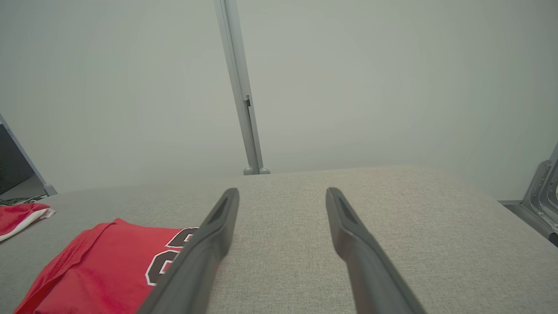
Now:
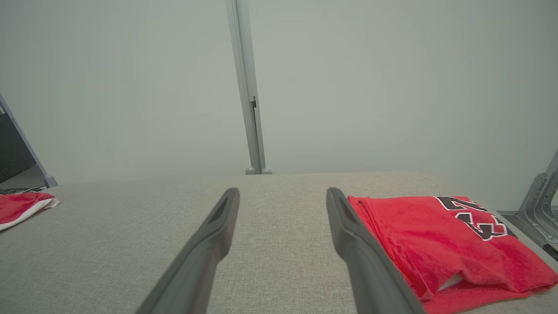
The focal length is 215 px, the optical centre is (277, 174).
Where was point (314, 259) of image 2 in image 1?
[310, 262]
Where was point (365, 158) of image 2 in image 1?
[364, 153]
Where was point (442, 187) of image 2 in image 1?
[442, 180]
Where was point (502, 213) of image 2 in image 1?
[504, 202]
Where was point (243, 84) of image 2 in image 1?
[236, 83]
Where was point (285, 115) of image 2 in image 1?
[280, 112]
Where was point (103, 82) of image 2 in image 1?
[95, 88]
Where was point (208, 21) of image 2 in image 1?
[197, 20]
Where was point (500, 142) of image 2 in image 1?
[501, 130]
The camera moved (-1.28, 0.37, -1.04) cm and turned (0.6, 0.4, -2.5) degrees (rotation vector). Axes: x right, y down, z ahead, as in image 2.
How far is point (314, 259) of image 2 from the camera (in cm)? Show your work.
Same point in image 1: (310, 262)
Lens distortion: small
Without the rotation = (310, 262) rotated by (-0.6, -0.4, 2.5) degrees = (305, 266)
Disparity in x = 305 - 314 = -9 px, too small to triangulate
Depth by eye ≈ 27.1 cm
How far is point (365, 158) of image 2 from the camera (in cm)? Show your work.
Same point in image 1: (364, 153)
Lens distortion: small
Without the rotation = (364, 153) rotated by (-0.6, -0.4, 2.5) degrees = (363, 159)
Disparity in x = 363 - 365 = -2 px, too small to triangulate
Depth by eye ≈ 76.4 cm
